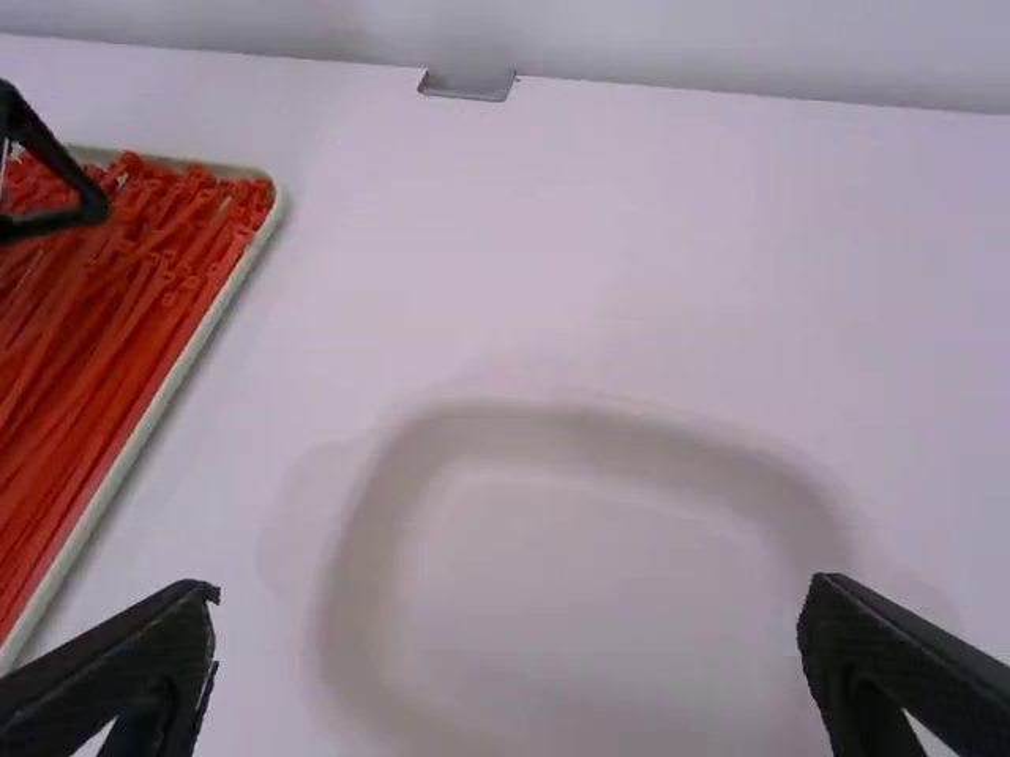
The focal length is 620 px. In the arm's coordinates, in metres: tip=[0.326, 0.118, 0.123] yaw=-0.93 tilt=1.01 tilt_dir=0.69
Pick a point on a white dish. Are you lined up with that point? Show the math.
White dish: pixel (584, 535)
Spot straight below the gripper: (548, 703)
Error right in the picture ~ 0.017 m
Error up in the picture ~ 0.063 m
Picture right, in the arm's axes = (cos(yaw), sin(yaw)) = (cos(-0.93), sin(-0.93)) = (0.598, -0.802)
Picture up, in the arm's axes = (-sin(yaw), cos(yaw)) = (0.802, 0.598)
Move = error right * picture right + error up * picture up = 0.017 * (0.598, -0.802) + 0.063 * (0.802, 0.598) = (0.061, 0.024) m
Target = tip + move = (0.326, 0.118) + (0.061, 0.024) = (0.387, 0.142) m
Distance to move = sqrt(0.061**2 + 0.024**2) = 0.066 m
Lined up (within 0.02 m)? 0.066 >= 0.02, so no
